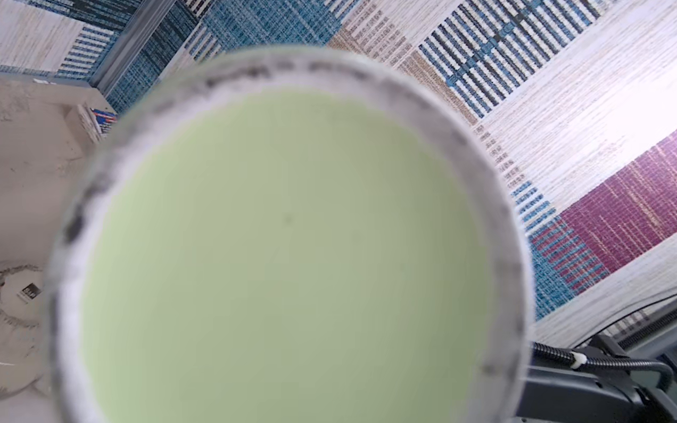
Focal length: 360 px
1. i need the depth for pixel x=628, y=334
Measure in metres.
0.696 m
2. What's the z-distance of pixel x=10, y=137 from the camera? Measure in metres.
0.437 m
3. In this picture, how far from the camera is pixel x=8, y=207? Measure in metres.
0.384 m
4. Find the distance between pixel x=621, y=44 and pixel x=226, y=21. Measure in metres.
0.659 m
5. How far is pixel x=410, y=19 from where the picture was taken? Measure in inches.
23.9 in
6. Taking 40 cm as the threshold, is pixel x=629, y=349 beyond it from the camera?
Yep
